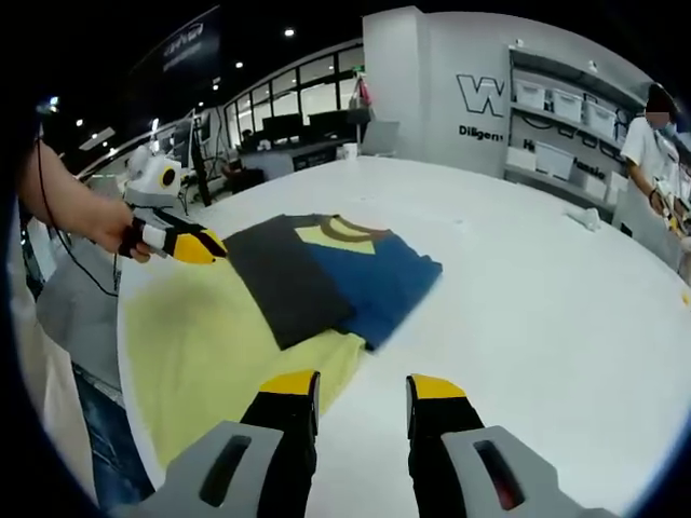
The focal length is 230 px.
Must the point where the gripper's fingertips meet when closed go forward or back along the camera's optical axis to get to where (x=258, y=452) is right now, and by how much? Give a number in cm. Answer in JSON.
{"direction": "back", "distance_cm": 8.2}

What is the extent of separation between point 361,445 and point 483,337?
15.5cm

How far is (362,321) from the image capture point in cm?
22.4

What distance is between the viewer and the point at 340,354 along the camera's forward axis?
7.66 inches

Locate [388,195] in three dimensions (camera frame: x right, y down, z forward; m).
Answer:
(0.073, -0.184, 0.542)

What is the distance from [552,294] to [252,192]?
829mm

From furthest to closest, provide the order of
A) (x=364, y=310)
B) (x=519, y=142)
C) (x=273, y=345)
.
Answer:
(x=519, y=142) > (x=364, y=310) > (x=273, y=345)

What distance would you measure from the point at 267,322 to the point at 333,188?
48.4 cm

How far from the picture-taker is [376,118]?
7.438 ft

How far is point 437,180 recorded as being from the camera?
67.1 centimetres

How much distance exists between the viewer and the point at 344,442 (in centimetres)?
13.4

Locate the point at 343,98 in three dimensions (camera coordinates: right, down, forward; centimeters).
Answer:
(-24.9, -289.9, 305.9)

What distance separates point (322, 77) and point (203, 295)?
4455 millimetres

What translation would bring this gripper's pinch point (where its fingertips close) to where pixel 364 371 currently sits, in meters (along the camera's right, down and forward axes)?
(-0.006, 0.033, 0.058)

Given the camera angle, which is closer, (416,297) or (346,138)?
(416,297)

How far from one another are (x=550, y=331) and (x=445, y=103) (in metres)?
2.71

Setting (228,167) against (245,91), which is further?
(245,91)

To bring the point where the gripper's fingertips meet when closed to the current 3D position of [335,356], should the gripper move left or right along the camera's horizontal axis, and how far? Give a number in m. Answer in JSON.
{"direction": "left", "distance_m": 0.032}

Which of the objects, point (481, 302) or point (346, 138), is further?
point (346, 138)

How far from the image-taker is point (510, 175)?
69.47 inches

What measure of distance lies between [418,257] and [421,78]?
2.58 m

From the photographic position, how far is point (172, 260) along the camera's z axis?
1.187ft

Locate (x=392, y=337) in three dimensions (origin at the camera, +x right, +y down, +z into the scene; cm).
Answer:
(3.3, 6.5, 21.4)

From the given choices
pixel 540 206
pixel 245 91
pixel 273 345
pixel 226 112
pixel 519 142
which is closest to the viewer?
pixel 273 345

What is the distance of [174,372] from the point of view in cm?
17.0

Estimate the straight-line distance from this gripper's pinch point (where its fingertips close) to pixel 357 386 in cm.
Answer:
6.3

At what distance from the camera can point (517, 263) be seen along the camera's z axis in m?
0.30
